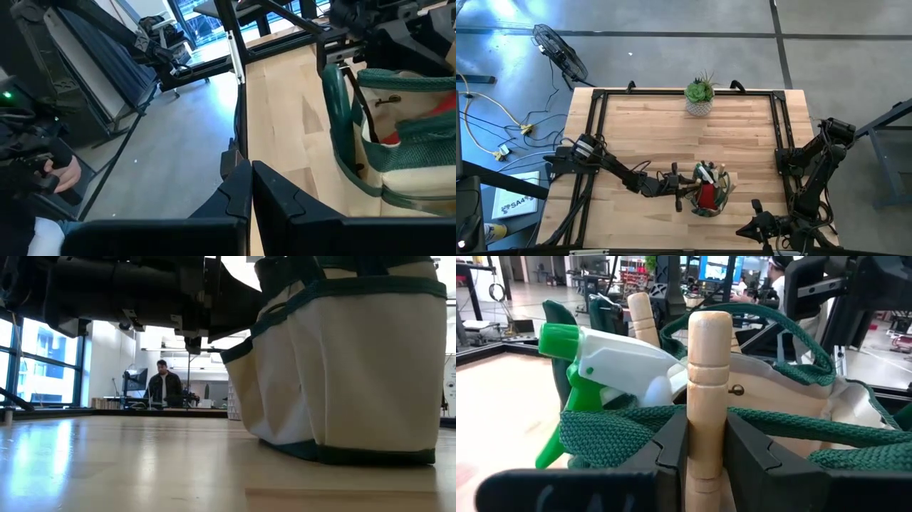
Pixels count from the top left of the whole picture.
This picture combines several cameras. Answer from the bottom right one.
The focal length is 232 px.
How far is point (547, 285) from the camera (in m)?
4.84
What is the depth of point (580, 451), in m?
0.11
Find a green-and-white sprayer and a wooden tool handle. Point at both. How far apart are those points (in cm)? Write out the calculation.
Green-and-white sprayer: pixel (609, 370), depth ≈ 12.3 cm
Wooden tool handle: pixel (707, 399), depth ≈ 9.5 cm
Gap across the image ≈ 5.1 cm
Depth gap = 12.3 - 9.5 = 2.8 cm
Straight-line distance = √(gap across the image² + depth gap²) = √(5.1² + 2.8²) = 5.8 cm
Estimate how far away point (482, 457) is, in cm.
25.3
